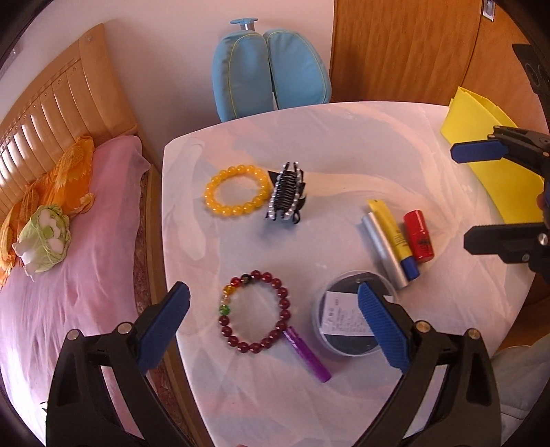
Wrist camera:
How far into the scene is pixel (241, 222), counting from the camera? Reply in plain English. Its depth is about 0.220 m.
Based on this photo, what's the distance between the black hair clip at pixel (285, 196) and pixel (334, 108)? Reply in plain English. Estimated: 0.247 m.
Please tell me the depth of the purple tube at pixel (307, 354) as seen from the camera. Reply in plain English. Roughly 0.147 m from the viewpoint.
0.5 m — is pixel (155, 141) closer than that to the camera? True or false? false
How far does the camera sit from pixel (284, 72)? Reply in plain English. The camera is 0.592 m from pixel (284, 72).
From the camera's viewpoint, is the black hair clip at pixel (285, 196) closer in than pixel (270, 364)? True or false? false
